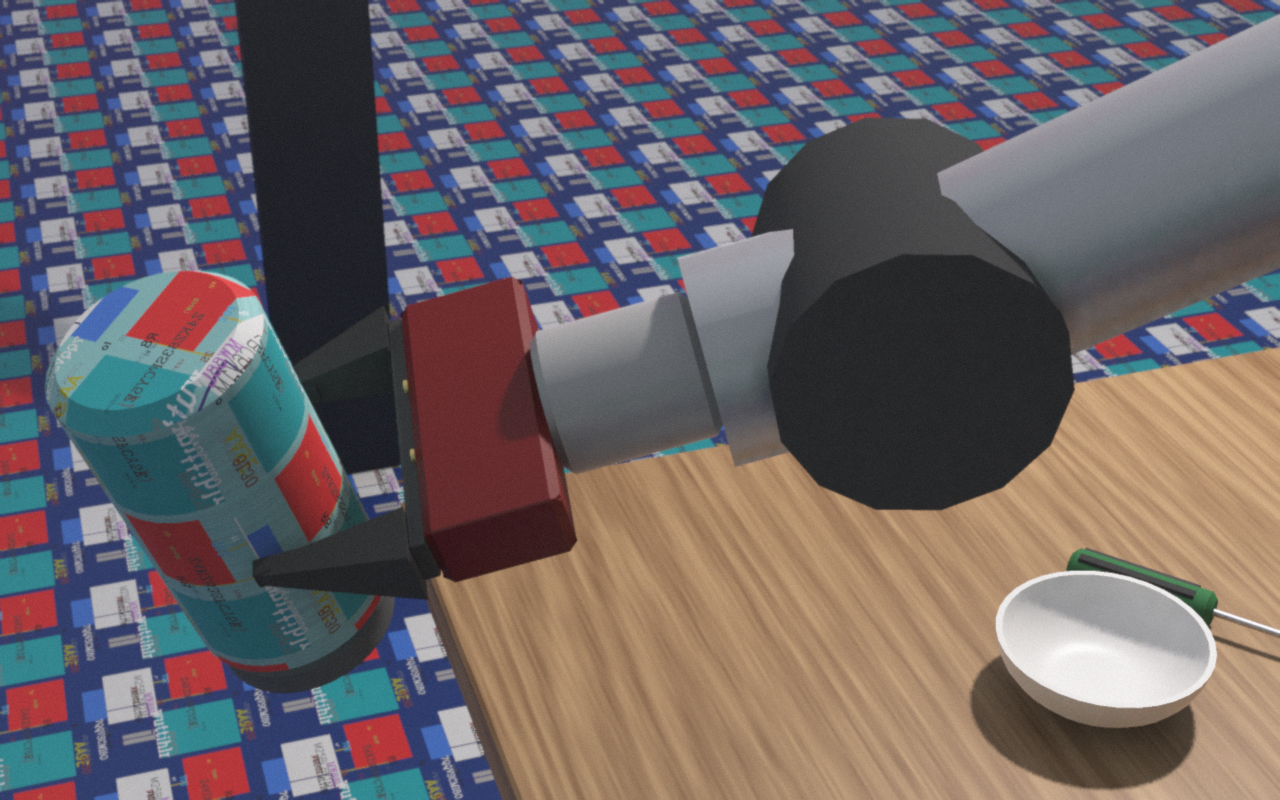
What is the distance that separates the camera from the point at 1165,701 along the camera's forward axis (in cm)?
84.6

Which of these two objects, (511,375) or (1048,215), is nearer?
(1048,215)

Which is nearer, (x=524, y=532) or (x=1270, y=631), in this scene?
(x=524, y=532)

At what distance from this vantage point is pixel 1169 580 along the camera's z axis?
37.13 inches

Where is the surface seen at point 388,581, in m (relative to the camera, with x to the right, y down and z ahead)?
(-0.082, 0.059, 0.611)

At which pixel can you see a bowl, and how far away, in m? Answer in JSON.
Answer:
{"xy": [1104, 648], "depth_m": 0.922}

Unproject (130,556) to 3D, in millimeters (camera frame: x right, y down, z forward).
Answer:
(-594, 182, 2174)

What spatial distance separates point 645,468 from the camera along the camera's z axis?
1062 millimetres

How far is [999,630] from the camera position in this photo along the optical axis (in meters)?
0.888

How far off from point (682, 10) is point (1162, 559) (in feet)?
9.506

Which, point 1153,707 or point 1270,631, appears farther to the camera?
point 1270,631

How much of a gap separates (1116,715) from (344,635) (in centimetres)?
37.2

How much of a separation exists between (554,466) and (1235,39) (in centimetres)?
25.6

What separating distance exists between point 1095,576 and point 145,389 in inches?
20.53

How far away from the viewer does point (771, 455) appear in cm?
64.1

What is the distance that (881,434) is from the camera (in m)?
0.608

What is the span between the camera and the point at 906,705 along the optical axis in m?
0.891

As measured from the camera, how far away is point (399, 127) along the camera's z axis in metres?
3.239
